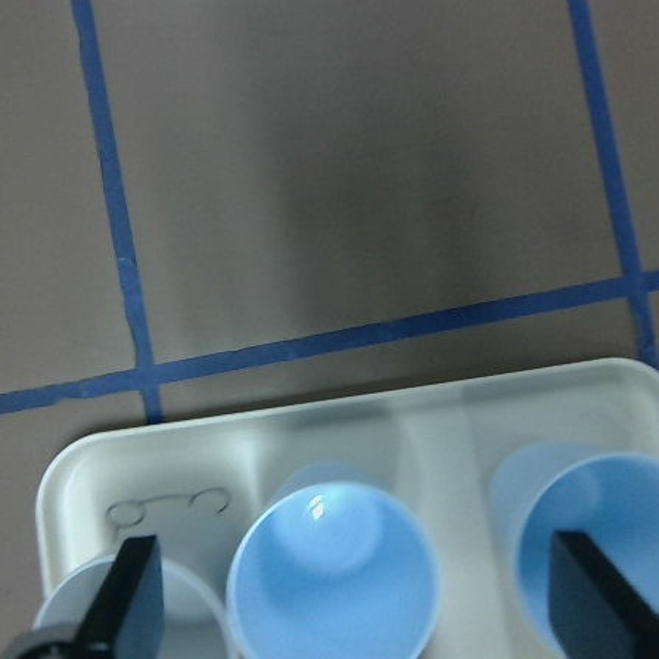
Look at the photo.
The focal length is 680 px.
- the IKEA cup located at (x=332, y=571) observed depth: 30.3cm
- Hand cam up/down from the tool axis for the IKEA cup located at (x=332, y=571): down
